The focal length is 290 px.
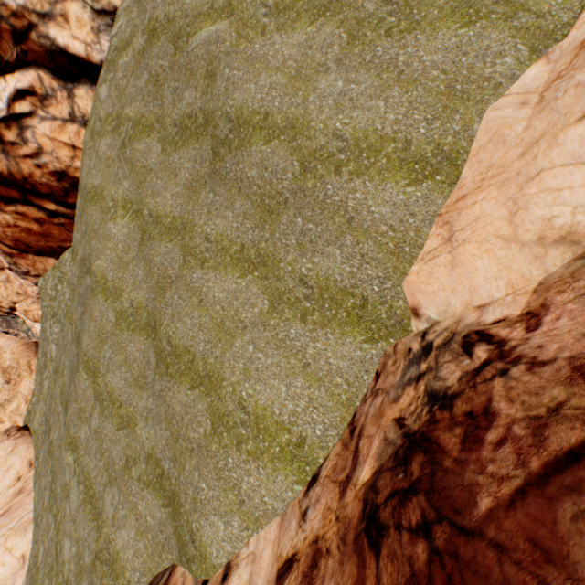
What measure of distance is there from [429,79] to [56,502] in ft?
62.0

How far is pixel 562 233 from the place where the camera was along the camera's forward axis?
3.92 metres

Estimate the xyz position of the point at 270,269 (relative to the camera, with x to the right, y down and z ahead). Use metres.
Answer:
(-0.53, -0.56, 6.97)

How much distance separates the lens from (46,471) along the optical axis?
14.8 meters

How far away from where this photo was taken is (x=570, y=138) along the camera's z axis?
3928 millimetres

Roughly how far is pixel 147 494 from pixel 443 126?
11155 mm

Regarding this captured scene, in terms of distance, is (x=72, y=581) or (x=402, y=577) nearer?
(x=402, y=577)

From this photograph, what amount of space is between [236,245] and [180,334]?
9.31 feet

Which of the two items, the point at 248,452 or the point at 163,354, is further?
the point at 163,354

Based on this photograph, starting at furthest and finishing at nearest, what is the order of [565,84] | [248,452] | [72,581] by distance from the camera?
[72,581] > [248,452] > [565,84]

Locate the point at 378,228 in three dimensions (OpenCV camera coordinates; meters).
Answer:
(1.69, -1.24, 5.73)

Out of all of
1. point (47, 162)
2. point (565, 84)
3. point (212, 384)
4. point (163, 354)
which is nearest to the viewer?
point (565, 84)

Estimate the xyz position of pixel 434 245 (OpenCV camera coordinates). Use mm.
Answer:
(2561, -848, 5270)

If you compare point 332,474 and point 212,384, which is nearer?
point 332,474

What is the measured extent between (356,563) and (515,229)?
4.81 metres

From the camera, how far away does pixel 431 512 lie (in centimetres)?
254

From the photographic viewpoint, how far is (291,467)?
5.69m

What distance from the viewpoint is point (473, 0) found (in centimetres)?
554

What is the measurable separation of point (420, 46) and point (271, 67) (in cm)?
351

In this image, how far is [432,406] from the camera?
3.96m

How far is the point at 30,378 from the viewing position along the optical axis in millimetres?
30344

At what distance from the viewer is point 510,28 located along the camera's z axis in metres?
5.23

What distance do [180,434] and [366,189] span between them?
7024 mm
